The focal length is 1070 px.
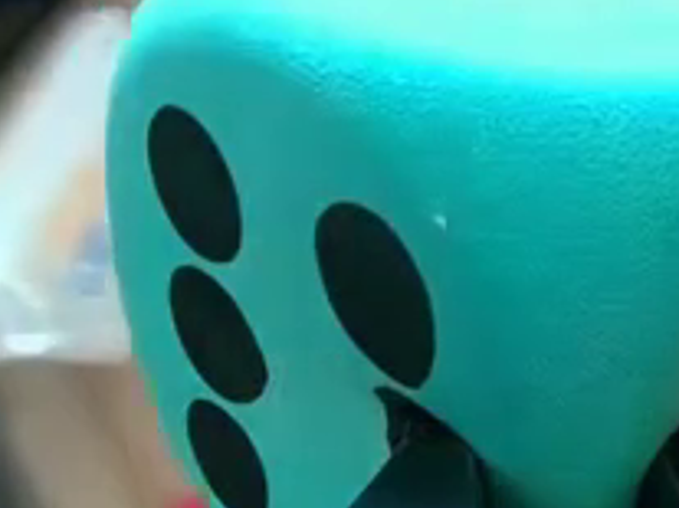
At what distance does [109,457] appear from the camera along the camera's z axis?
0.693 m

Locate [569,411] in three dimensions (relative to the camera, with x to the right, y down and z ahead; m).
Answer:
(0.019, 0.013, 0.087)

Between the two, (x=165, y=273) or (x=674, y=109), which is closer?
(x=674, y=109)

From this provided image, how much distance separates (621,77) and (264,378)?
53 mm

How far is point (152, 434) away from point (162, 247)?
1.872ft

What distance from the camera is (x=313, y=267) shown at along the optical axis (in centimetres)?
10.4

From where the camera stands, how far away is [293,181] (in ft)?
0.333

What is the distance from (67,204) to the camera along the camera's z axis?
0.744 metres

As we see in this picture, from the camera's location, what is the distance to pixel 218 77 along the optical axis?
105 mm

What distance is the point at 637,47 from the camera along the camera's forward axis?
9.1 cm

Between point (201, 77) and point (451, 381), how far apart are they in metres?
0.039

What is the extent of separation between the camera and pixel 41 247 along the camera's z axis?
74.7 cm

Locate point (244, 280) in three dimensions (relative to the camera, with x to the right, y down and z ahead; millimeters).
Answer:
(-10, 3, 114)

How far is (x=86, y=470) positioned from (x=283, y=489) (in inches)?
23.83

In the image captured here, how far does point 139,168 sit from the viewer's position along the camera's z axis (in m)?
0.123

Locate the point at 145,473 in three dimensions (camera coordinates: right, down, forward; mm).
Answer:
(-116, 135, 672)

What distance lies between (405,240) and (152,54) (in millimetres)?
38

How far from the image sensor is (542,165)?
0.084 metres

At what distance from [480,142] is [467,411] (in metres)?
0.024

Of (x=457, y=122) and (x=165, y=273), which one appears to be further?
(x=165, y=273)
